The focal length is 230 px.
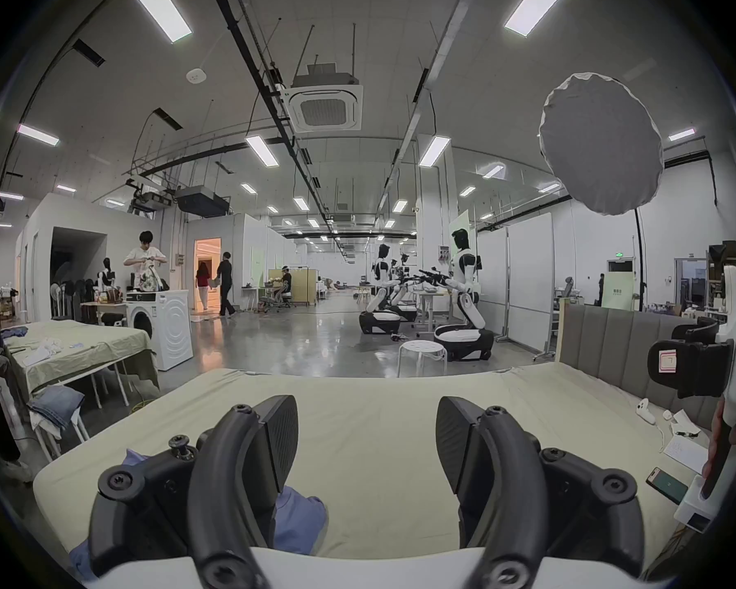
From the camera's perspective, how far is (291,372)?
233.0 centimetres

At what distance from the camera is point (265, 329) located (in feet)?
14.601

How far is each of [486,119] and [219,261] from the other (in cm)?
891.0

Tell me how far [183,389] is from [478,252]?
4726 millimetres

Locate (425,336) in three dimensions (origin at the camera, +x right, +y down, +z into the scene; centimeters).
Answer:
(99.5, 71.5, 388.8)

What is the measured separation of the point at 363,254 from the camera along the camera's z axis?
8.271m

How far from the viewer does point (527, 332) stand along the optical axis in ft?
9.065

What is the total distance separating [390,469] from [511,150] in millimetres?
8637

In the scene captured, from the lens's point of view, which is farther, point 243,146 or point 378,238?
point 378,238

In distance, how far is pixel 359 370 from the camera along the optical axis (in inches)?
96.76

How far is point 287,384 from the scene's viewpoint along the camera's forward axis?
0.948m

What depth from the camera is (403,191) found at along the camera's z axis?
7378mm

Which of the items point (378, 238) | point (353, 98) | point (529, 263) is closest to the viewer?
point (353, 98)

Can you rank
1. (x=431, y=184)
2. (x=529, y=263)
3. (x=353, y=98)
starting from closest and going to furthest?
(x=353, y=98), (x=529, y=263), (x=431, y=184)

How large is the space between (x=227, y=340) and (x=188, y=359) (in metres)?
1.182

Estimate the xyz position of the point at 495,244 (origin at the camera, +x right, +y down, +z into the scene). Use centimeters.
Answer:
(219.2, -86.6, 356.2)

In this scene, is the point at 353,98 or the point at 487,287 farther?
the point at 487,287

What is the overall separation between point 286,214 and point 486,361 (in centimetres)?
834.3

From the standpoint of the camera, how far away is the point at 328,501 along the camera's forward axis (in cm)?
35.1

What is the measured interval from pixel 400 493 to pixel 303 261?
819.3 centimetres

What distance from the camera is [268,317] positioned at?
5.841 metres

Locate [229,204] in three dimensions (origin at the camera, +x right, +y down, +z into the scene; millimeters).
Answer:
(-4743, -3113, 6740)

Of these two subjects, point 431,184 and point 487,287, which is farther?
point 431,184
